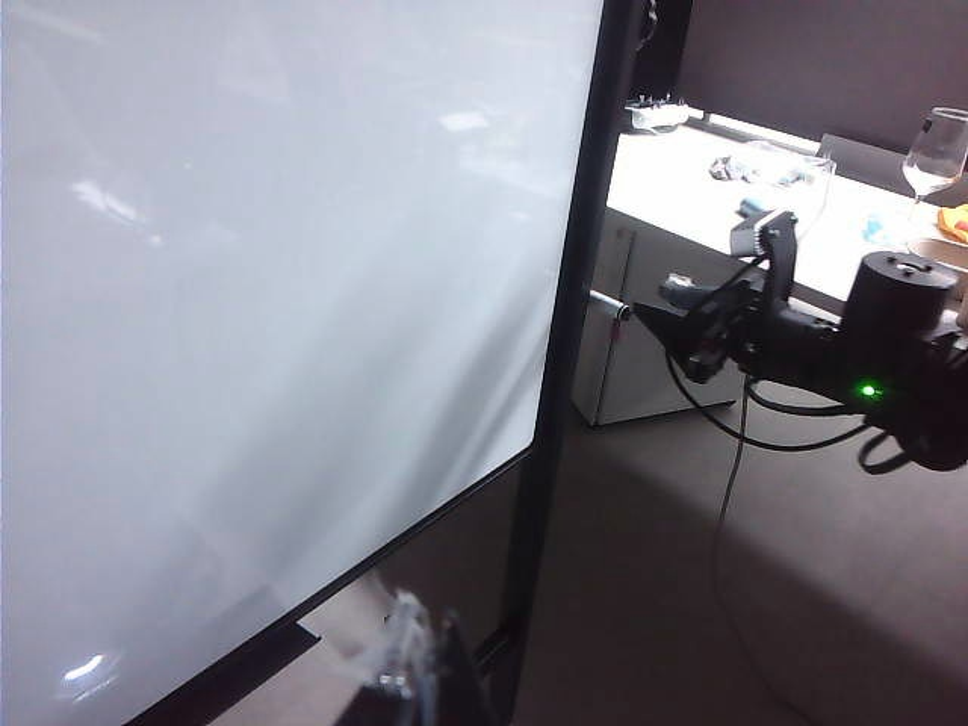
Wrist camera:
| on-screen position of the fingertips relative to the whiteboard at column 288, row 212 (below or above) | Below |
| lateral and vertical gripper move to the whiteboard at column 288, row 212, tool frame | Left by 11.6 cm, then down by 3.8 cm |
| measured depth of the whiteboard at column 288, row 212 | 40.2 cm |
